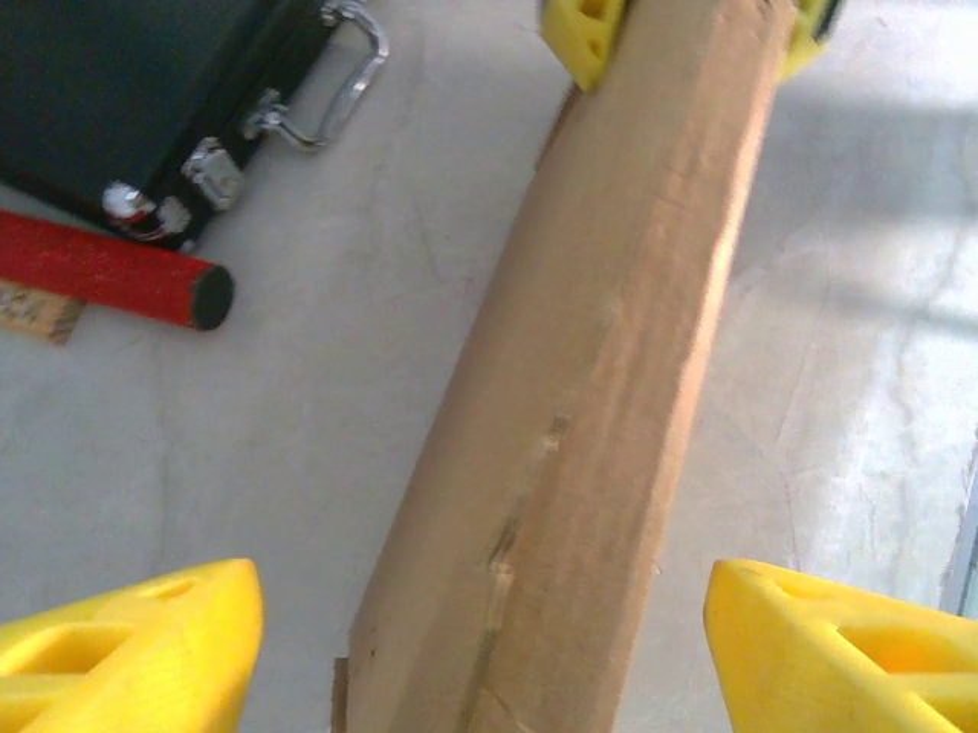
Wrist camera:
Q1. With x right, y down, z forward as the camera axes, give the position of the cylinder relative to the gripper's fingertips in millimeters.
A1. (-210, -90, 232)

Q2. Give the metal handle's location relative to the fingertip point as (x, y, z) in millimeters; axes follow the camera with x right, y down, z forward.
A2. (-126, -184, 263)

